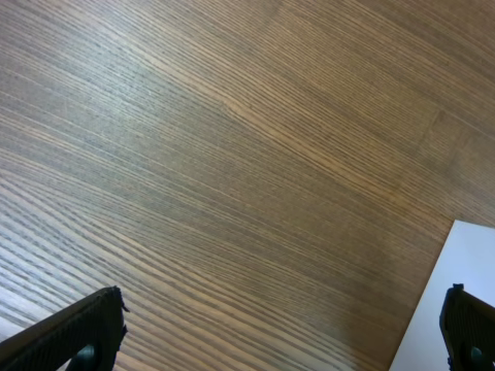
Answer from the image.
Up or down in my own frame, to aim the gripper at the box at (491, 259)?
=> Down.
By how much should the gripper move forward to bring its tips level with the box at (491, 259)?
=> 0.126 metres.
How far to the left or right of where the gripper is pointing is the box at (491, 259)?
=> Right 0.153 metres.
